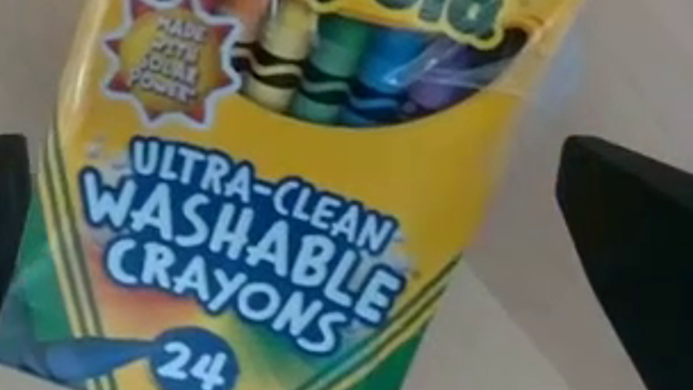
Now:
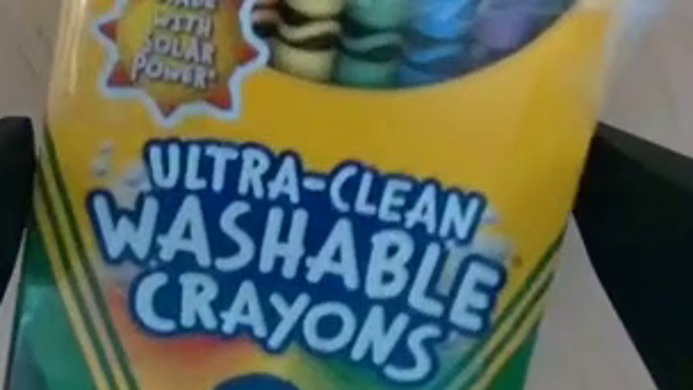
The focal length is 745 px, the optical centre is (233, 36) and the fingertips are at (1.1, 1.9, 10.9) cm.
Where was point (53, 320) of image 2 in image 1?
[41, 268]
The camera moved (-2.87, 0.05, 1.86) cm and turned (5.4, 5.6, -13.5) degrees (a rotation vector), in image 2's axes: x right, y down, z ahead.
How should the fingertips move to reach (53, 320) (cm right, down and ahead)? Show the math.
In image 1: (41, 268)
Lens distortion: small
With the camera's turn undone = (41, 268) rotated by (-5.4, -5.6, 13.5) degrees = (-108, 292)
Disparity in x = -108 - 53 = -161 px
Pixels from centre = -108 - 233 = -341 px
Depth = (focal length · move right - pixels from centre · move ahead) / disparity = (745 · (-2.87) - (-341) · 1.86) / (-161) = (-2138.15 - (-634.26)) / (-161) = -1503.89 / (-161) = 9.3 cm
Right of the camera = (x - centre x) · depth / focal length = (53 - 233) · 9.3 / 745 = -2.2 cm
Down from the camera = (y - centre y) · depth / focal length = (320 - 36) · 9.3 / 745 = 3.5 cm
Offset = (right, down, depth) - fingertips = (-2.2, 3.5, 9.3) - (1.1, 1.9, 10.9) = (-3.3, 1.6, -1.6) cm
Between the fingers? maybe
